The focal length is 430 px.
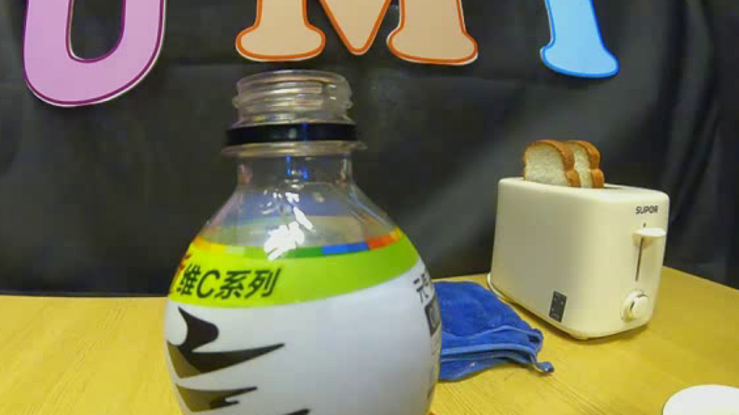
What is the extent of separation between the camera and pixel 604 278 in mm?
377

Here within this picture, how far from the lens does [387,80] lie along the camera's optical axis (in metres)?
0.60

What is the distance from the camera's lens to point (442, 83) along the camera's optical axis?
618 millimetres

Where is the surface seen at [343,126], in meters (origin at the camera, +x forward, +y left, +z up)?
(0.090, 0.005, 0.020)

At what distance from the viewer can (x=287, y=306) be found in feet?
0.22

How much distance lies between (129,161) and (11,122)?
0.783 feet

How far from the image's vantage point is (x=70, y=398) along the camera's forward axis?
0.24 m

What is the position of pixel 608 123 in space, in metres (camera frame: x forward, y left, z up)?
(0.664, -0.439, 0.173)

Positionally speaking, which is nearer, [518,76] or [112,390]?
[112,390]

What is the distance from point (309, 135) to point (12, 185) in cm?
68.4

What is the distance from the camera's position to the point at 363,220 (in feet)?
0.28

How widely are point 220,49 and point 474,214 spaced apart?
1.581 ft

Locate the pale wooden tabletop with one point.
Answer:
(1,398)

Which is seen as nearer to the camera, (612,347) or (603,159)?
(612,347)

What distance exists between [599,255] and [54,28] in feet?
2.72

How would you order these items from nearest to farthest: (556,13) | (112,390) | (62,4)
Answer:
1. (112,390)
2. (62,4)
3. (556,13)

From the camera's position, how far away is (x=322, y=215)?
81mm

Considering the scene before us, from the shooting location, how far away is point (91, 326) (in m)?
0.38
